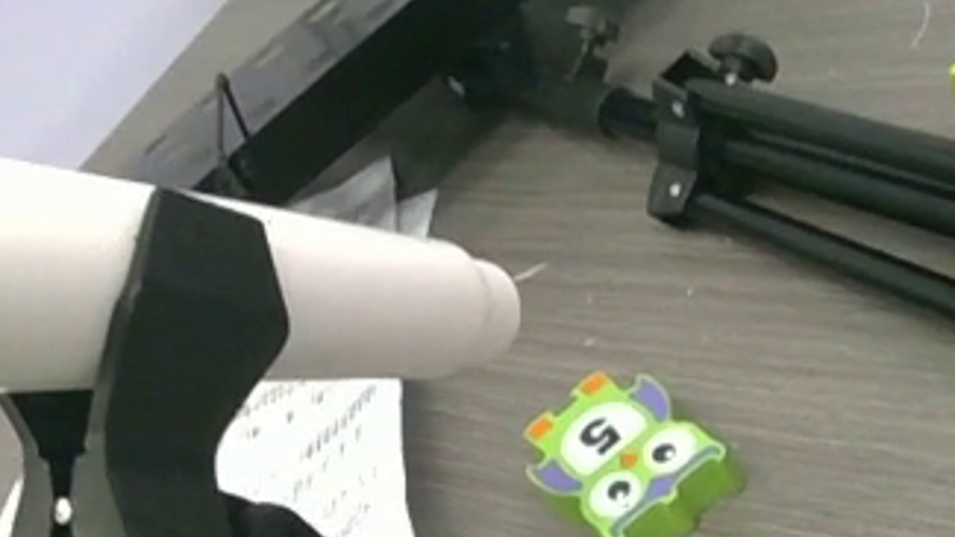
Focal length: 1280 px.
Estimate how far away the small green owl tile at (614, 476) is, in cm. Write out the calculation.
True size ≈ 4.8 cm
Edges: (573, 518), (675, 417)
Apparent size = sqrt((675 - 573)^2 + (518 - 417)^2) = 144 px
Distance = focal length * true size / apparent size = 1280 * 4.8 / 144 = 42.7 cm
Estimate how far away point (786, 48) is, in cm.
55.1
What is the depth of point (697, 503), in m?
0.411
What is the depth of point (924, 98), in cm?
48.6
